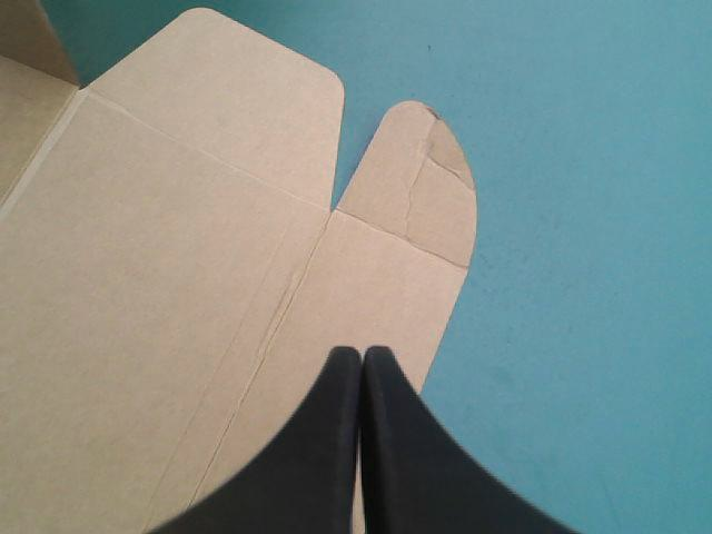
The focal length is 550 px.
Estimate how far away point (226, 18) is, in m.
0.391
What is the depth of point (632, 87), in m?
0.414
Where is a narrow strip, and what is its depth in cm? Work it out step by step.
Position in the image: (377, 290)
Edge pixels: (296, 295), (432, 361)
Apparent size = sqrt((432 - 296)^2 + (361 - 295)^2) = 151 px
True size ≈ 9.7 cm
Depth = focal length * true size / apparent size = 550 * 9.7 / 151 = 35.3 cm
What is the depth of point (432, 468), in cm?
7.4
